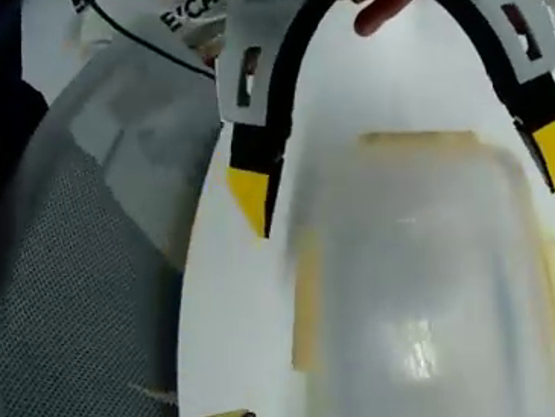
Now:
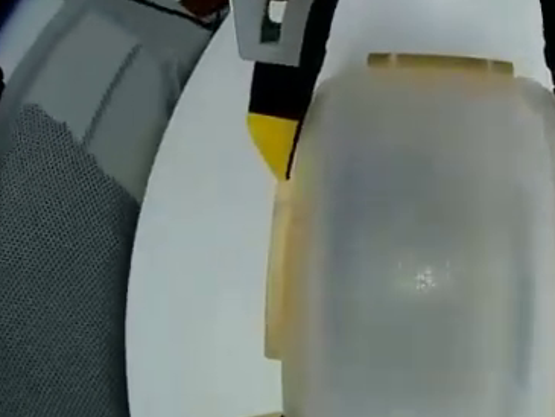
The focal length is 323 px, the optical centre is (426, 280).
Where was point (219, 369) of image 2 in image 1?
[292, 333]
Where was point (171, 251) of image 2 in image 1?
[233, 247]
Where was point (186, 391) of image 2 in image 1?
[253, 367]
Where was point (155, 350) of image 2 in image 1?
[217, 337]
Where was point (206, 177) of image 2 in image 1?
hidden
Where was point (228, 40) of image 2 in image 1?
hidden
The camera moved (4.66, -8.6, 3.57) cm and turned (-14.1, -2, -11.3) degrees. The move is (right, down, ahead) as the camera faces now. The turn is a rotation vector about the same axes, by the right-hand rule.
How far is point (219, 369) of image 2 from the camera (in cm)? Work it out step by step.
In image 1: (292, 333)
Lens distortion: too large to triangulate
Depth by eye ≈ 16.4 cm
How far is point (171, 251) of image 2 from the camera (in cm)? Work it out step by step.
In image 1: (233, 247)
Lens distortion: too large to triangulate
Depth by eye ≈ 17.1 cm
